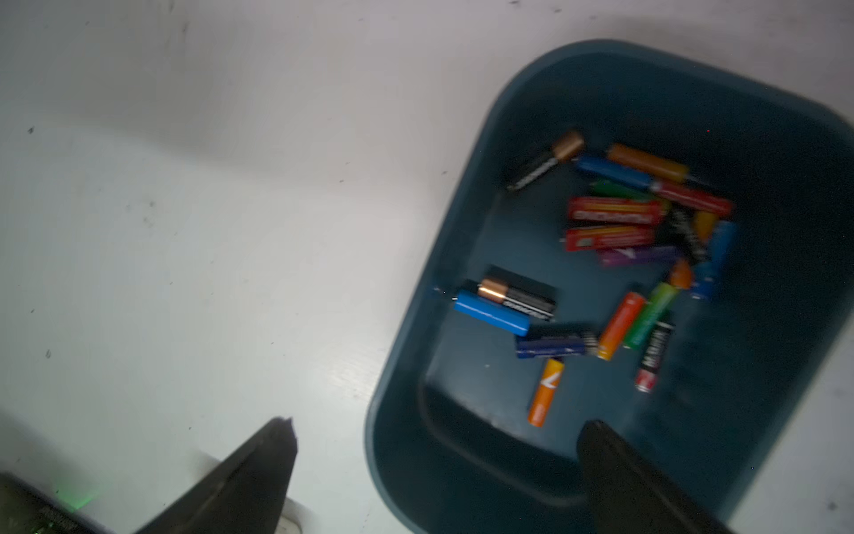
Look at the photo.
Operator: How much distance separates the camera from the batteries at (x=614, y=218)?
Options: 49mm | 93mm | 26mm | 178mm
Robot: 178mm
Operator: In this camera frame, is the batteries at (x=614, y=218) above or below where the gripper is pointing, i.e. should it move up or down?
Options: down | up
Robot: up
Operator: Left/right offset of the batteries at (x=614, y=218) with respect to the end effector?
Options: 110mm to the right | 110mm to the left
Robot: 110mm to the right
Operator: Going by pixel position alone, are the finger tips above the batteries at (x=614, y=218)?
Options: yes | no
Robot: no
